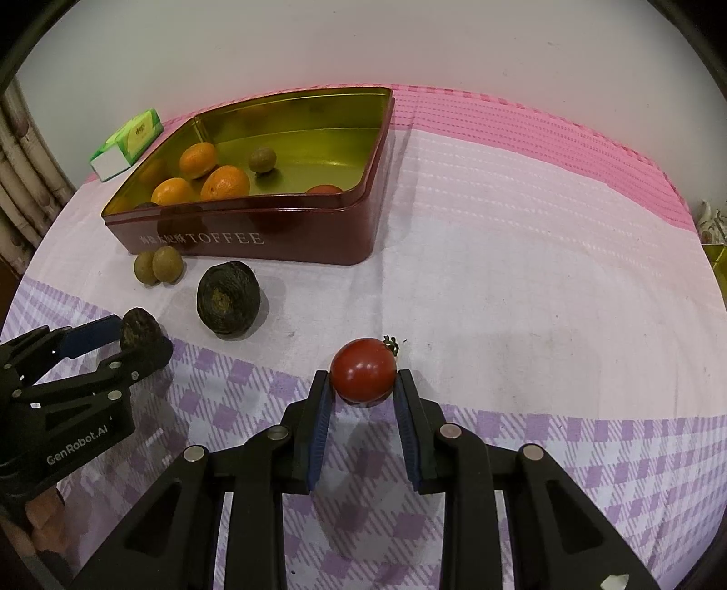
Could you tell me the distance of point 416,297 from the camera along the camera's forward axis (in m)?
0.149

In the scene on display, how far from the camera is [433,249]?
16.4 centimetres

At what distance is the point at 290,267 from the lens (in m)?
0.166

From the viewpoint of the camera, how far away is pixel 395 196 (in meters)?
0.189

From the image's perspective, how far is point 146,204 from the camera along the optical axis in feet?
0.539

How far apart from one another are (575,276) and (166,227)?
28.1 centimetres

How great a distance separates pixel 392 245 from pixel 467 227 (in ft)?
0.177

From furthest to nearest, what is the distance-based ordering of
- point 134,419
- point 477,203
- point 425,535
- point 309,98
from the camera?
point 309,98 → point 477,203 → point 134,419 → point 425,535

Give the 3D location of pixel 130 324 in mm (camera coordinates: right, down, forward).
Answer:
(-143, 10, 129)

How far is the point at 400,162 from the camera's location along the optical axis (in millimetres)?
211

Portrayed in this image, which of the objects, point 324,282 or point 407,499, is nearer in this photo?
point 407,499

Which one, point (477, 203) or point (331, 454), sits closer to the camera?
point (331, 454)

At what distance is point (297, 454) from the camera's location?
7.2cm

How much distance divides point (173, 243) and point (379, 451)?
7.57 inches

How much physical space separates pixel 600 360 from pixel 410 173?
0.629 feet

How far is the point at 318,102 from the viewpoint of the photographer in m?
0.219

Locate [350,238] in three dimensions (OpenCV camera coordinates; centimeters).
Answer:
(-0.7, -3.7, 14.5)

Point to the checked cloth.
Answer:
[590, 453]
